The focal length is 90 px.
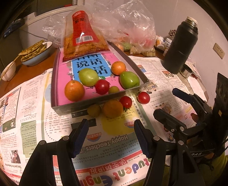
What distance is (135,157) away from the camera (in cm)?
13.7

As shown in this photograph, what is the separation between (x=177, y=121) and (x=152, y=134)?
4.4 cm

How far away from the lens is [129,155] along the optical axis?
14.0 cm

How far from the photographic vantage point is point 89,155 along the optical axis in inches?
5.18

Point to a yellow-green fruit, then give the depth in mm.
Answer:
(94, 110), 162 mm

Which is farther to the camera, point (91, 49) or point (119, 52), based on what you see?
point (119, 52)

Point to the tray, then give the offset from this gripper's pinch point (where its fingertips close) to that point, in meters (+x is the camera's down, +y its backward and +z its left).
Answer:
(68,109), offset (-0.012, -0.025, 0.085)

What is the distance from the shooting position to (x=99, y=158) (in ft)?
0.428

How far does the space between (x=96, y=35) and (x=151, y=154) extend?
37.2cm

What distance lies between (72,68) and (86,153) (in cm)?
23.3

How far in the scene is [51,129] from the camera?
0.142 metres

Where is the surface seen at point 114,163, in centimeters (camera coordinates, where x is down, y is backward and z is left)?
(11.8, -12.7, -0.3)

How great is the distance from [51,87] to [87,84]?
0.084m

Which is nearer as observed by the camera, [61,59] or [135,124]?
[135,124]

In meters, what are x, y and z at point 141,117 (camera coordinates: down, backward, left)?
(0.045, -0.189, -0.065)

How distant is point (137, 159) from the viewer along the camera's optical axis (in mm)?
135

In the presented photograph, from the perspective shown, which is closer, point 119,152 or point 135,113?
point 119,152

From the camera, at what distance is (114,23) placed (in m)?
0.243

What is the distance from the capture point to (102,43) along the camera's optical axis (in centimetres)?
28.5
